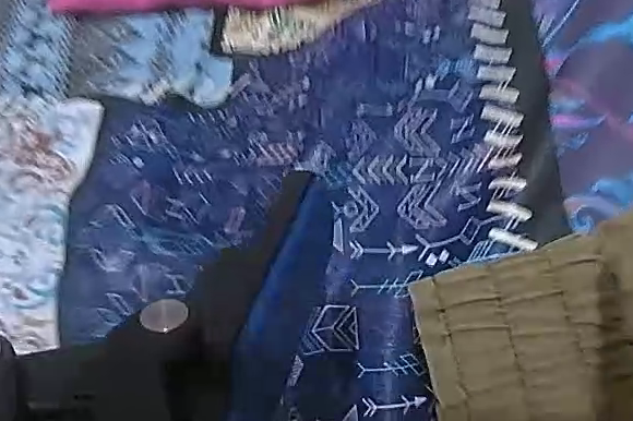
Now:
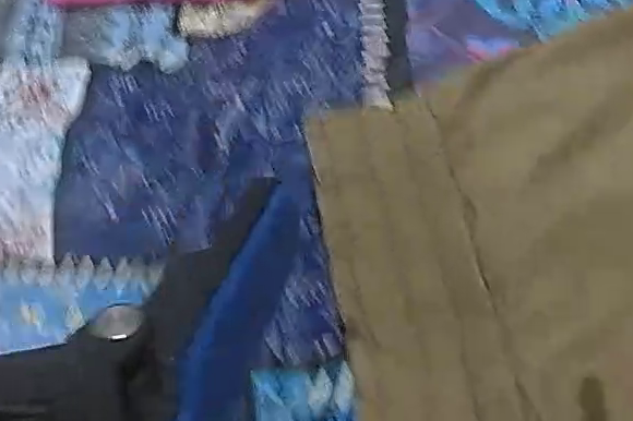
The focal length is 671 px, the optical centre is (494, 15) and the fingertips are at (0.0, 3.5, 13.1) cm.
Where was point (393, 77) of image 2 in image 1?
[532, 174]
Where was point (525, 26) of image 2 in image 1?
out of view
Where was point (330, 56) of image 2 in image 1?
[432, 120]
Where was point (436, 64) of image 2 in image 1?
[592, 151]
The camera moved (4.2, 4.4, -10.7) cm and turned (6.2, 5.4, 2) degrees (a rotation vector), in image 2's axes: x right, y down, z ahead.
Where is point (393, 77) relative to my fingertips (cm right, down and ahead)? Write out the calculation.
Match in image 1: (532, 174)
Lens distortion: small
Without the rotation = (532, 174) rotated by (-6.2, -5.4, -2) degrees = (476, 252)
Disparity in y = 252 - 77 = 175 px
Pixels from centre = 252 - 15 = 237 px
Depth = (focal length * move down - pixels from centre * move ahead) / disparity = (671 * 4.4 - 237 * (-10.7)) / 175 = (2952.4 - (-2535.9)) / 175 = 5488.3 / 175 = 31.4 cm
Right of the camera = (x - centre x) * depth / focal length = (393 - 494) * 31.4 / 671 = -4.7 cm
Down from the camera = (y - centre y) * depth / focal length = (77 - 15) * 31.4 / 671 = 2.9 cm
From the fingertips = (right, down, depth) - fingertips = (-4.7, 2.9, 31.4) - (0.0, 3.5, 13.1) = (-4.7, -0.6, 18.3) cm
Would the fingertips close on that exact spot? no
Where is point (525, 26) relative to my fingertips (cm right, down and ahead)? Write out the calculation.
Match in image 1: out of view, so can't triangulate
Depth by eye: about 34.5 cm
Right of the camera = (x - centre x) * depth / focal length = (525 - 494) * 34.5 / 671 = 1.6 cm
Down from the camera = (y - centre y) * depth / focal length = (26 - 15) * 34.5 / 671 = 0.6 cm
From the fingertips = (right, down, depth) - fingertips = (1.6, 0.6, 34.5) - (0.0, 3.5, 13.1) = (1.6, -2.9, 21.4) cm
Would the fingertips close on that exact spot? no
